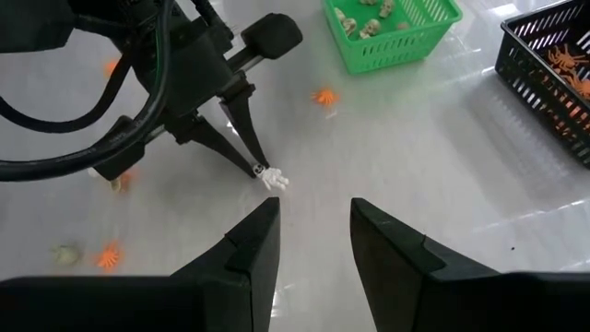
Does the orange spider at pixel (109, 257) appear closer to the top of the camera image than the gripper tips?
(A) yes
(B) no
(B) no
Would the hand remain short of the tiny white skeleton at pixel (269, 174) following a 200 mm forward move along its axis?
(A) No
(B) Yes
(A) No
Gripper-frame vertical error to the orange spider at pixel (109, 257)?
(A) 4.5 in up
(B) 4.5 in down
(B) 4.5 in down
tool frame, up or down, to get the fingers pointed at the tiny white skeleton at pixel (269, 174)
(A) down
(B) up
(A) down
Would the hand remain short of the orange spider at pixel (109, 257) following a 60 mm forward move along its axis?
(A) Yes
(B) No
(A) Yes
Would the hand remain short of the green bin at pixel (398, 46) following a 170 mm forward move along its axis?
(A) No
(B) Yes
(B) Yes
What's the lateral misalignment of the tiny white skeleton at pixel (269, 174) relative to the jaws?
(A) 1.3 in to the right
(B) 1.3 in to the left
(B) 1.3 in to the left
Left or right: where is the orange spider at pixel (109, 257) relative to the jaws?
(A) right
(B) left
(B) left
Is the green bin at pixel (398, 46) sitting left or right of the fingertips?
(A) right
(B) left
(A) right
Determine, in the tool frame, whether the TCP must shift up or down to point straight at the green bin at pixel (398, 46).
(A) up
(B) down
(A) up
